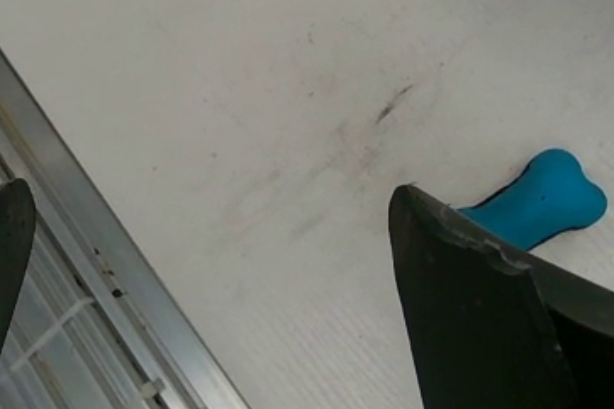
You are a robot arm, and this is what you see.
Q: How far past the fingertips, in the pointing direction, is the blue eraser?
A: 8.6 centimeters
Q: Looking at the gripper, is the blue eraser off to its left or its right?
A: right
